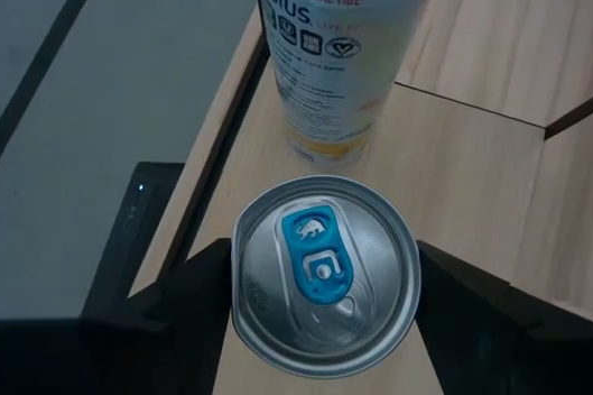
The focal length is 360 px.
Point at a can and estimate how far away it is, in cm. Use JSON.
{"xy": [327, 266], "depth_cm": 9.0}
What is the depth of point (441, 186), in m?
0.233
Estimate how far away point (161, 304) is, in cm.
6.3
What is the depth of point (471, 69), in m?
0.302
